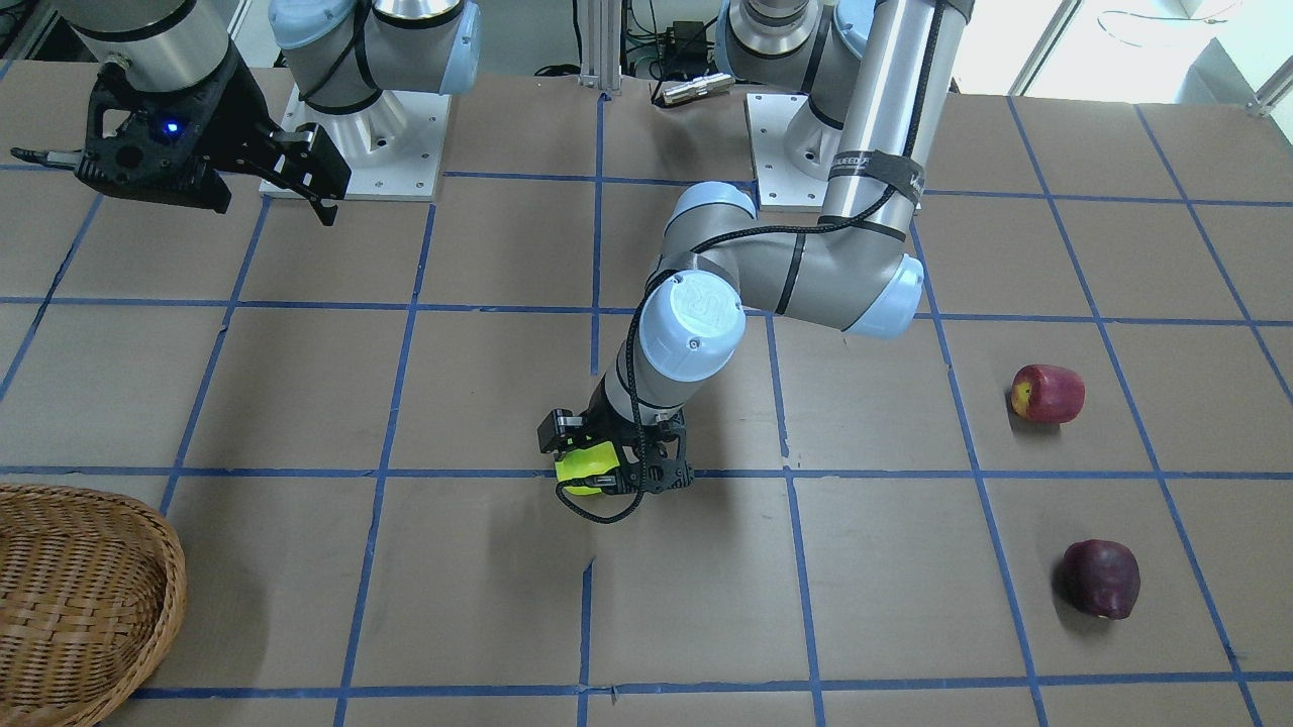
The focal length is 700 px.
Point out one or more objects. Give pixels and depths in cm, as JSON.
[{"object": "dark red apple", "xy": [1103, 577], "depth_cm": 75.0}, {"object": "aluminium frame post", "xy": [599, 20], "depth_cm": 109.0}]
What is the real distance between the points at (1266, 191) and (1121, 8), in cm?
210.7
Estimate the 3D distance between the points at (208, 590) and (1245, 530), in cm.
121.3
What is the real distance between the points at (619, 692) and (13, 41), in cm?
272.7
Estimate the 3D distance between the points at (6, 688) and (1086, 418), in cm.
125.1
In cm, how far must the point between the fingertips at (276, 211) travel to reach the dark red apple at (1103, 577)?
89.5
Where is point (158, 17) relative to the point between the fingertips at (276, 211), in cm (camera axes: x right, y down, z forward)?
4.4, -6.4, -20.9
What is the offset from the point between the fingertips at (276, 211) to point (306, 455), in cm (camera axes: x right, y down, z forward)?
-8.8, 24.1, 23.5
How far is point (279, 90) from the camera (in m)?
1.147
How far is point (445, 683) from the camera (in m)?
0.732
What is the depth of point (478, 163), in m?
1.098
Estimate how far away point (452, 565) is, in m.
0.793
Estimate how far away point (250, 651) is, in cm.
73.9
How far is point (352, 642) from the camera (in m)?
0.745
